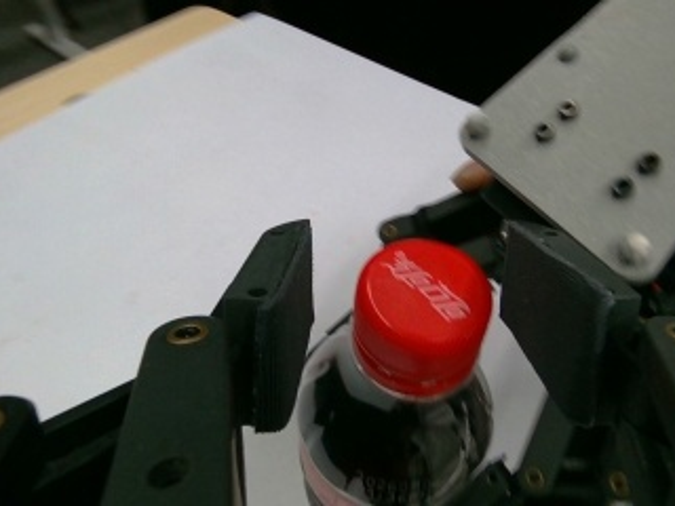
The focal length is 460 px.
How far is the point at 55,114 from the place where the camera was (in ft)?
1.488

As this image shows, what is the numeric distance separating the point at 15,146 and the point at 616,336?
19.39 inches

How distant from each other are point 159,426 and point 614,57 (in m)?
0.136

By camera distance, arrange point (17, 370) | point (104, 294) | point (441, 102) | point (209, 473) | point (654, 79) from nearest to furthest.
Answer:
point (209, 473) → point (654, 79) → point (17, 370) → point (104, 294) → point (441, 102)

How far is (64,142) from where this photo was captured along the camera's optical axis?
43.1cm

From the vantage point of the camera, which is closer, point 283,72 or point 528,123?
point 528,123

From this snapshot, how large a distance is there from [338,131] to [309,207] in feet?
0.356

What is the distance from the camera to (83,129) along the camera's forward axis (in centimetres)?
44.3

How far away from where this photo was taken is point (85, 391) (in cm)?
29.9

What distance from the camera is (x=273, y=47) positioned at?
0.552 meters

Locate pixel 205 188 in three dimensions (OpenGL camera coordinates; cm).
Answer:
(-11.3, 5.6, -40.8)

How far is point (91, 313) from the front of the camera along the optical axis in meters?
0.331

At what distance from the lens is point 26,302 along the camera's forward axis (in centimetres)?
33.3

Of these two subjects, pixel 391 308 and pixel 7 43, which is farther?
pixel 7 43

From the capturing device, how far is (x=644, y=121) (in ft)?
0.370

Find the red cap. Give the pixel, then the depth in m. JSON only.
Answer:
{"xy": [420, 315], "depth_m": 0.087}

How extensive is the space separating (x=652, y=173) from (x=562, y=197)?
23 mm

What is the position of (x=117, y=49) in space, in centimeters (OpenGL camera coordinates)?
(-25.9, 24.1, -56.4)
